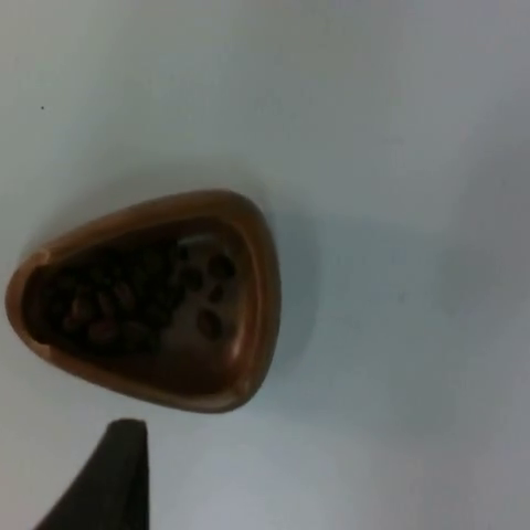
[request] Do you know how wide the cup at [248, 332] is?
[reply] 6.8 centimeters, roughly.
